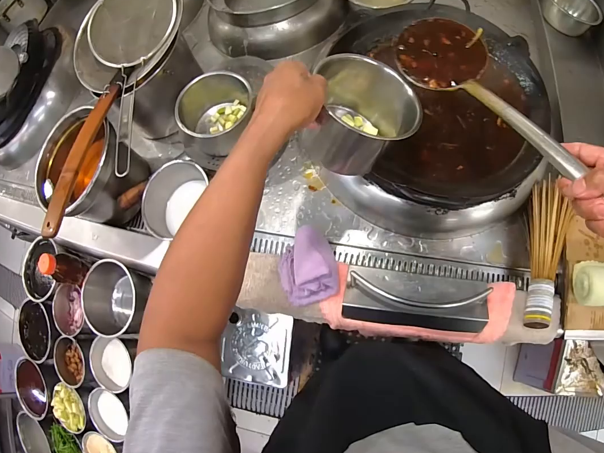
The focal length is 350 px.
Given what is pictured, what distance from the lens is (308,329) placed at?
1.269 meters

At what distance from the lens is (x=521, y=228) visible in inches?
24.46

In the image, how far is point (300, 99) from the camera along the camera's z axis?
0.349 m

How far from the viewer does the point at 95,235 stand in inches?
27.88

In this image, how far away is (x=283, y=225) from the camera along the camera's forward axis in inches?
27.55

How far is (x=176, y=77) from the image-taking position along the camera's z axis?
69.3 centimetres

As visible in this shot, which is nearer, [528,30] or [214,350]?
[214,350]

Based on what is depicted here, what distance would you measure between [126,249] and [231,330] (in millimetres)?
453

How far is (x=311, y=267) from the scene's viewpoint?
21.65 inches

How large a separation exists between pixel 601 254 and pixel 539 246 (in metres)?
0.169

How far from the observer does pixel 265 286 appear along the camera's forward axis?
0.616 metres

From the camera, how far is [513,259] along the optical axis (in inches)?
24.70

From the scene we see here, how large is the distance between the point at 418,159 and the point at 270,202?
0.310 meters

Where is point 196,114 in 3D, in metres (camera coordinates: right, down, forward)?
(-0.239, -0.240, 0.719)

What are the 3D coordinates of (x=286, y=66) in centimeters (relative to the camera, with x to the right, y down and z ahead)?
(-2.3, -18.0, 36.8)

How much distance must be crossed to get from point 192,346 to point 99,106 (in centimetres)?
52.6

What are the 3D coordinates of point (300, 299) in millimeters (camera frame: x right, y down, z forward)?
(-5, 125, 589)

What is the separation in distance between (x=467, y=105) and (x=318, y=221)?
36.4cm

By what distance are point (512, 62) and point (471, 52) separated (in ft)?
0.939
